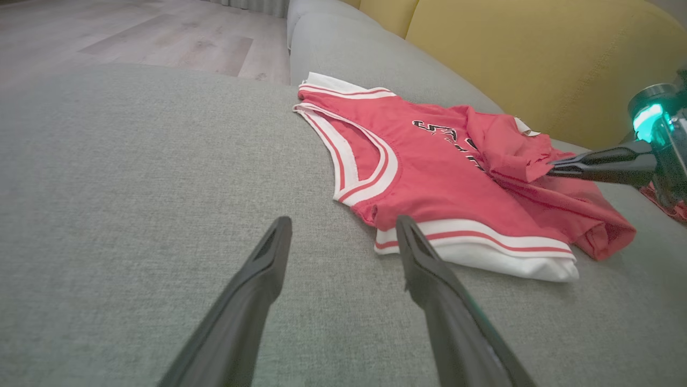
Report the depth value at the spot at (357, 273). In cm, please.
Roughly 16 centimetres from the viewpoint.
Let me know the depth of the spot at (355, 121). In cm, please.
29 centimetres.
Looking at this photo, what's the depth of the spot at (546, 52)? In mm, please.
It's roughly 667 millimetres from the lens.
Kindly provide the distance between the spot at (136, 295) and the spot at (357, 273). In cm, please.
It comes to 11 centimetres.
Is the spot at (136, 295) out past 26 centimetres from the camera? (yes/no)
no
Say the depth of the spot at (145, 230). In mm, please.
About 146 millimetres.
